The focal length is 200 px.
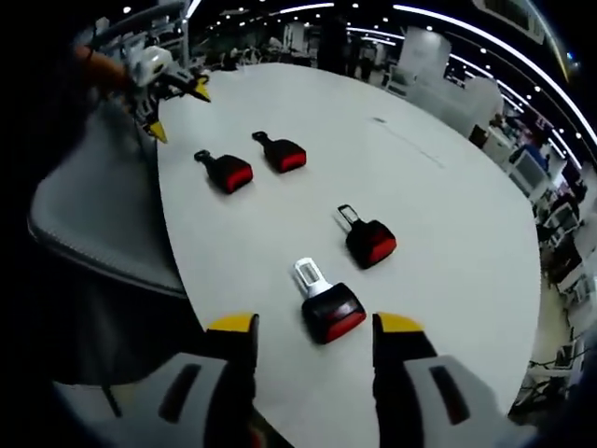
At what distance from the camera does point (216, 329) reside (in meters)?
0.079

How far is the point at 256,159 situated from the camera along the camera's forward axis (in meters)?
0.324

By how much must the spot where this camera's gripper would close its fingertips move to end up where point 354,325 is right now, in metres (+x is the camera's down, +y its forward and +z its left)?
(0.024, 0.032, -0.040)

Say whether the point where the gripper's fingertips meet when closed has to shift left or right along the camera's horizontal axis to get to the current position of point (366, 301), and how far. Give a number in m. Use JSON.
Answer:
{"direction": "right", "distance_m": 0.062}

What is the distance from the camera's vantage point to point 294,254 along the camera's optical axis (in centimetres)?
22.2

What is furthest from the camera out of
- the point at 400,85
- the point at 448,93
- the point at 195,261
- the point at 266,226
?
the point at 400,85

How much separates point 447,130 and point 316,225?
88.8cm

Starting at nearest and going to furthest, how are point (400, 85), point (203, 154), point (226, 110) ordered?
point (203, 154) < point (226, 110) < point (400, 85)

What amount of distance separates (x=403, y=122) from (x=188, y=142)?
0.656 metres

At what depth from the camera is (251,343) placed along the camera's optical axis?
74 millimetres

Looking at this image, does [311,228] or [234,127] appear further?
[234,127]

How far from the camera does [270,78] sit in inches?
30.90

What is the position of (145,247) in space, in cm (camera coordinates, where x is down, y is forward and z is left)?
(2.4, 19.0, 20.3)

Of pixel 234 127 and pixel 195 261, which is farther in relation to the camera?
pixel 234 127

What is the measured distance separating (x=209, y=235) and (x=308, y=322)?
0.506 ft

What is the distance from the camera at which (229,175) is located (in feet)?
0.826

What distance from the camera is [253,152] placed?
1.103 feet

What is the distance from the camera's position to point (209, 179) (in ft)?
0.933

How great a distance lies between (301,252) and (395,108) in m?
0.786

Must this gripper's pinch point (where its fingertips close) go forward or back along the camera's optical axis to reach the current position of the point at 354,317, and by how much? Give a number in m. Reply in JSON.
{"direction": "forward", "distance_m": 0.032}

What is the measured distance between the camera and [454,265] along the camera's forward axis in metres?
0.233

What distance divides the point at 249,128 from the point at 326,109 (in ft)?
0.846

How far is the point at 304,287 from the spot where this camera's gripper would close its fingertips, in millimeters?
73

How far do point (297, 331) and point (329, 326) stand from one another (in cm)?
4.0

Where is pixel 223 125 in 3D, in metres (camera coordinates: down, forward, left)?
(-0.254, 0.408, 0.199)

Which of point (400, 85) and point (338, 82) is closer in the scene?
point (338, 82)

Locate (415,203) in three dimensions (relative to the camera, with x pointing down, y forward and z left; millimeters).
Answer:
(-43, 298, -188)
